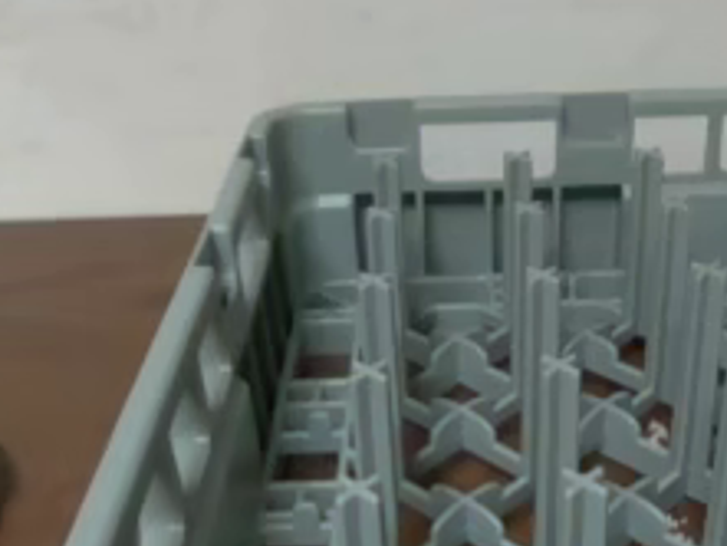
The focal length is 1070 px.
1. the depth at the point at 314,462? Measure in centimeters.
39.5
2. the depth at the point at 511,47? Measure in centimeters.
56.7
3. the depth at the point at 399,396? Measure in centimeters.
40.1
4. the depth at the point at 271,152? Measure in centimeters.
44.9
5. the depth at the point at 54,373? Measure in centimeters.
48.2
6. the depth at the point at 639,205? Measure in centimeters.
45.2
